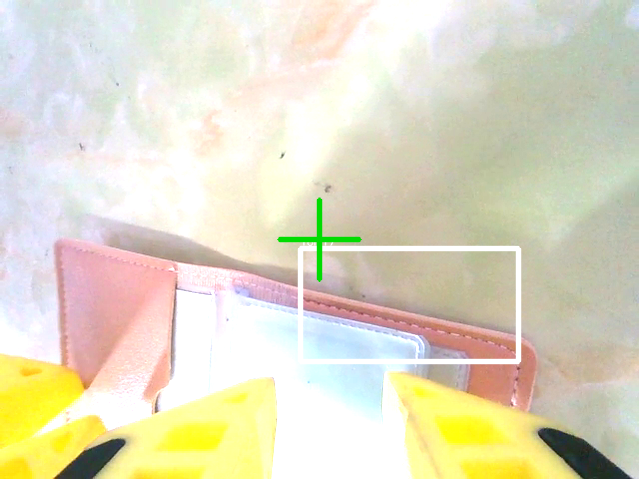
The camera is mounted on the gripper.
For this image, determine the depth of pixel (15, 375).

approx. 131 millimetres

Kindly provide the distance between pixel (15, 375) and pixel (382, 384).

approx. 124 millimetres

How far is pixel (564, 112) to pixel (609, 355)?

approx. 51 millimetres

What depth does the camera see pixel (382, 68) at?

approx. 94 millimetres

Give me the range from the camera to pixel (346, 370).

approx. 101 millimetres

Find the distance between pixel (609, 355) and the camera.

approx. 80 millimetres

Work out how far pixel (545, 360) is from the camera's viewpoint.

approx. 85 millimetres

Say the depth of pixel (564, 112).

approx. 79 millimetres

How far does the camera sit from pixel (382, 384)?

approx. 98 millimetres

